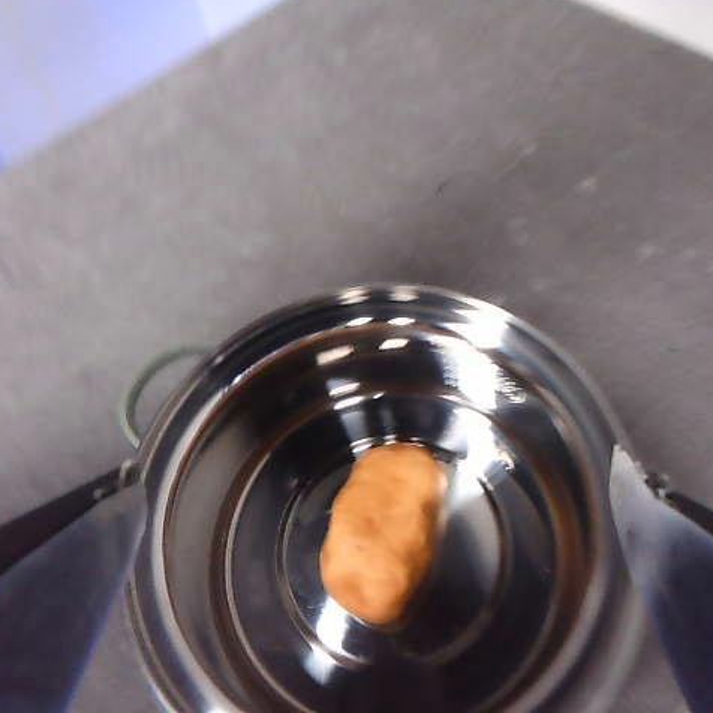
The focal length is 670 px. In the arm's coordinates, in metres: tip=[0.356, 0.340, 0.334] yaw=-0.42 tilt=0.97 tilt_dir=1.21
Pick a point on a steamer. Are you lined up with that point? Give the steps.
Steamer: at (387, 297)
Going straight down, the gripper lands at: (419, 691)
Offset right in the image ~ -0.010 m
Offset up in the image ~ 0.170 m
Image right, in the arm's axes = (cos(yaw), sin(yaw)) = (cos(-0.42), sin(-0.42)) = (0.913, -0.408)
Image up, in the arm's axes = (-sin(yaw), cos(yaw)) = (0.408, 0.913)
Move = offset right * image right + offset up * image up = -0.010 * (0.913, -0.408) + 0.170 * (0.408, 0.913) = (0.060, 0.159) m
New position = tip + move = (0.356, 0.340) + (0.060, 0.159) = (0.416, 0.499) m
Length of the move = sqrt(0.060**2 + 0.159**2) = 0.170 m
Lined up (within 0.02 m)? 0.170 >= 0.02, so no
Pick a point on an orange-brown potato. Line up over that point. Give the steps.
Orange-brown potato: at (384, 532)
Going straight down, the gripper lands at: (419, 691)
Offset right in the image ~ -0.014 m
Offset up in the image ~ 0.061 m
Image right, in the arm's axes = (cos(yaw), sin(yaw)) = (cos(-0.42), sin(-0.42)) = (0.913, -0.408)
Image up, in the arm's axes = (-sin(yaw), cos(yaw)) = (0.408, 0.913)
Move = offset right * image right + offset up * image up = -0.014 * (0.913, -0.408) + 0.061 * (0.408, 0.913) = (0.012, 0.061) m
New position = tip + move = (0.356, 0.340) + (0.012, 0.061) = (0.368, 0.401) m
Length of the move = sqrt(0.012**2 + 0.061**2) = 0.062 m
Lined up before the move (within 0.02 m)? 0.062 >= 0.02, so no
